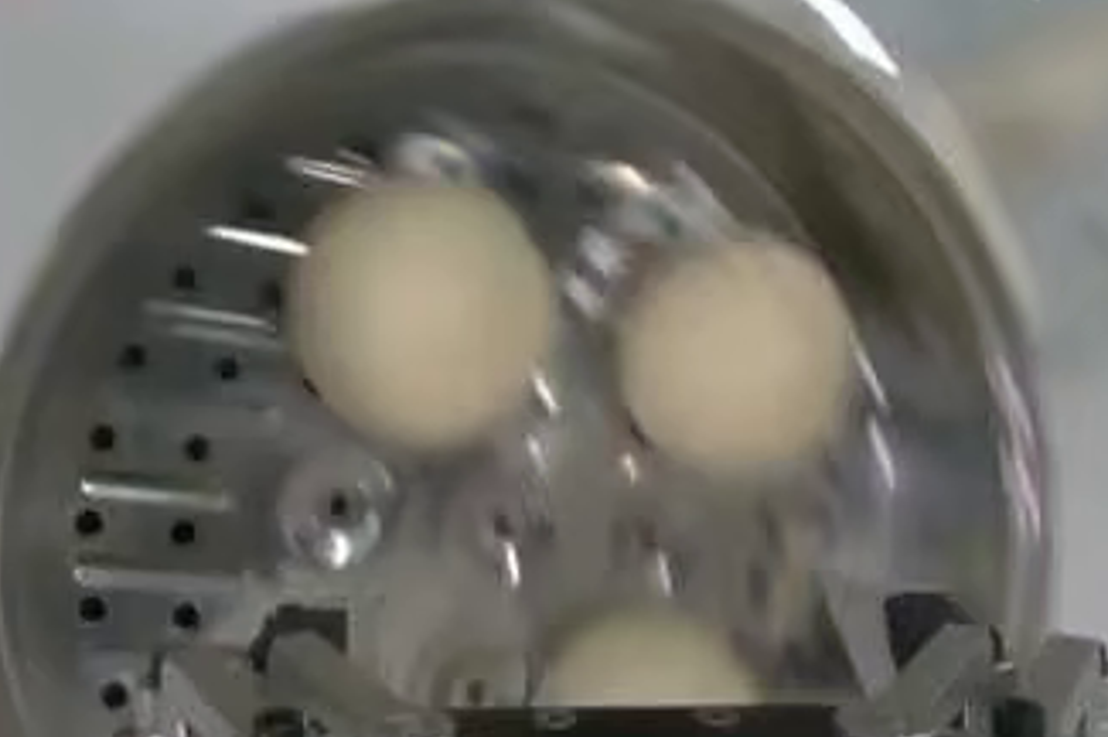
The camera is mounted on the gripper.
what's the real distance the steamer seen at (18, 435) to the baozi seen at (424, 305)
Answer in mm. 106
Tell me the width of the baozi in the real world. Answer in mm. 72
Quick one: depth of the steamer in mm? 280
